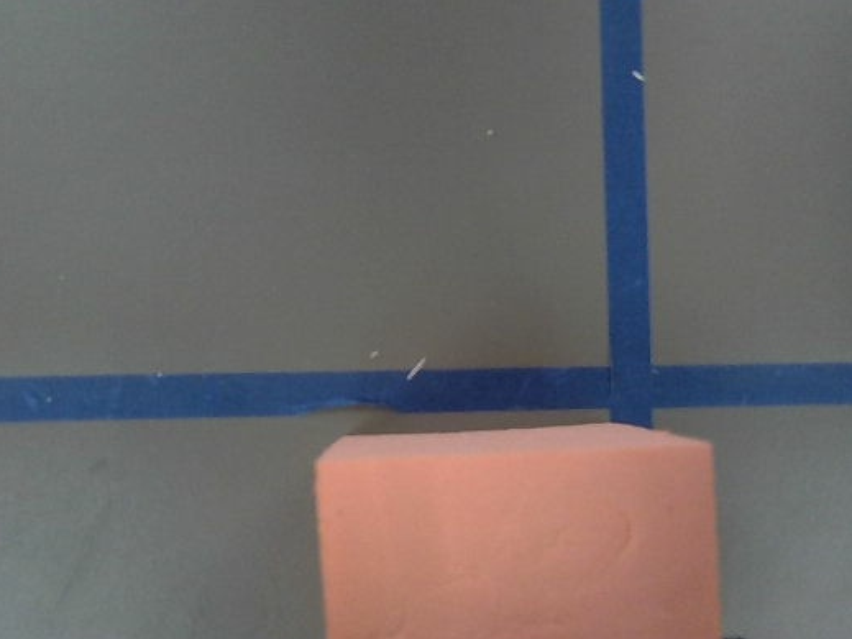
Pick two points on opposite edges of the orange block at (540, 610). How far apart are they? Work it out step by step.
Physical span ≈ 6.0 cm
Opposite edges: (327, 621), (719, 601)
Span in the image = √((719 - 327)² + (621 - 601)²) = 393 px
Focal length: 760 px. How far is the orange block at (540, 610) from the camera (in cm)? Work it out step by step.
Depth = focal length × physical span / span in the image = 760 × 6.0 / 393 = 11.6 cm
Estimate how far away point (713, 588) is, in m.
0.117
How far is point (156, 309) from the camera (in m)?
0.169
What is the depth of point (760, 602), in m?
0.180
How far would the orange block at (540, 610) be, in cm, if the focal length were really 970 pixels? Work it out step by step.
Depth = focal length × physical span / span in the image = 970 × 6.0 / 393 = 14.8 cm
